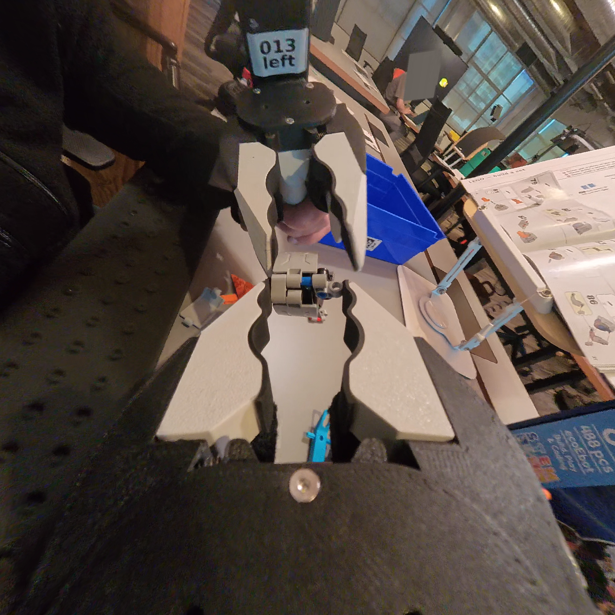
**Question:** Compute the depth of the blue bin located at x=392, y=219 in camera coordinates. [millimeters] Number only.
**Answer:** 425

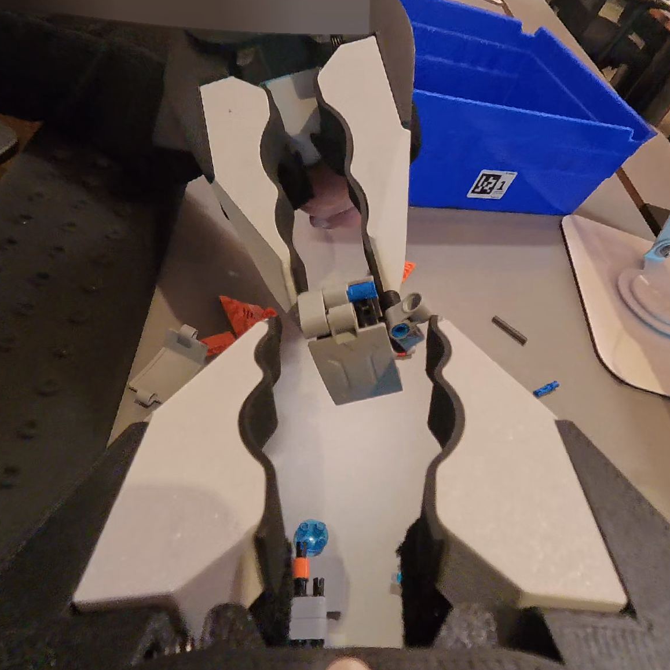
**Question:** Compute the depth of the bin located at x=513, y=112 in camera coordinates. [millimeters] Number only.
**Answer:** 362

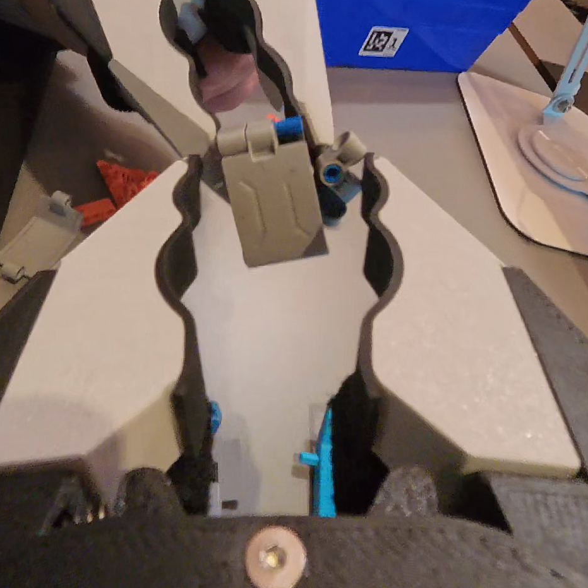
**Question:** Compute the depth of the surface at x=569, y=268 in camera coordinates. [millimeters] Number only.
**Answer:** 385

